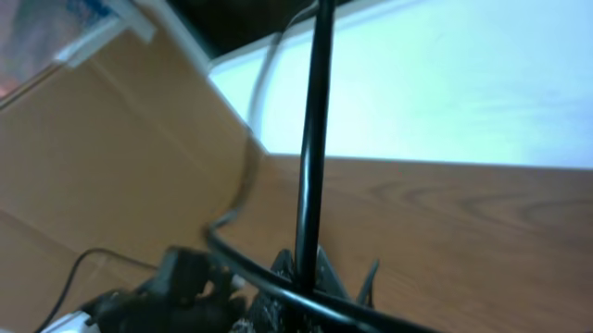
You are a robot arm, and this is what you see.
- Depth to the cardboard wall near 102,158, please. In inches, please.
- 30.4 inches
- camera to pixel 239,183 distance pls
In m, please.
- 1.057 meters
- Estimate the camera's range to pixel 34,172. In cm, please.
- 68.7 centimeters
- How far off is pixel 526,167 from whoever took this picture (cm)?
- 55.4 centimeters
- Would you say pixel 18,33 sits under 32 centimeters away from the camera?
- No
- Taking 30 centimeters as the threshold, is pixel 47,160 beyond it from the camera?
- Yes
